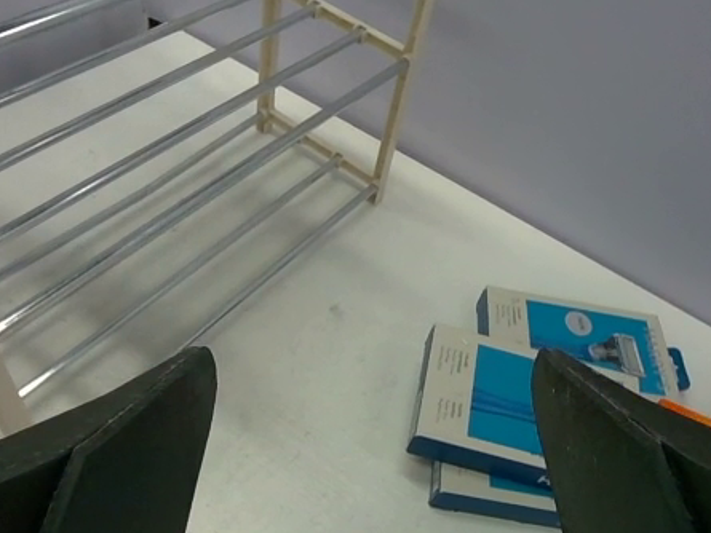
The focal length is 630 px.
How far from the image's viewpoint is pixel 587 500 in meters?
0.106

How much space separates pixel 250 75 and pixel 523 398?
0.578 meters

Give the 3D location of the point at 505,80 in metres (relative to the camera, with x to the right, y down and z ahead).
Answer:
(0.160, -0.198, 0.667)

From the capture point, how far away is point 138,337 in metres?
0.577

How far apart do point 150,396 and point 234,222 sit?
58.7 cm

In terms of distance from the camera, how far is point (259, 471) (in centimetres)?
51.5

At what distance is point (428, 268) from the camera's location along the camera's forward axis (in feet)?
2.251

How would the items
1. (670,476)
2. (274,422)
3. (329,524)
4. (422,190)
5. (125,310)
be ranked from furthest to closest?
(422,190) > (125,310) > (274,422) > (329,524) > (670,476)

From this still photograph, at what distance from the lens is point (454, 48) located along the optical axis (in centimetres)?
68.0

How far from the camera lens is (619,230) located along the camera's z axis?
0.696 metres

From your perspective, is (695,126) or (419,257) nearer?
(695,126)

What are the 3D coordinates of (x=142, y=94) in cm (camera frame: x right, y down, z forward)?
(-17.1, -13.8, 51.0)

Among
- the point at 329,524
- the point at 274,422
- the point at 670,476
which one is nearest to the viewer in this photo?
the point at 670,476

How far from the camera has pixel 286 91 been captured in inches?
33.43

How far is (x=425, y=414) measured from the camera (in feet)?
1.627

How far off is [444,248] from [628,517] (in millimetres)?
629

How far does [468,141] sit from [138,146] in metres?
0.387

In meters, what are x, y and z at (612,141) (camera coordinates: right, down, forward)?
(0.265, -0.129, 0.638)

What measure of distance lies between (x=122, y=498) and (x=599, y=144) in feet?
2.110

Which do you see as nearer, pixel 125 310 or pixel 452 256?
pixel 125 310

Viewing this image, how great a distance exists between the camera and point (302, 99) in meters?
0.842

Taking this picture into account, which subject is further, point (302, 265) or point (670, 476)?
point (302, 265)

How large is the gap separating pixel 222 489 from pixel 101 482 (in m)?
0.441
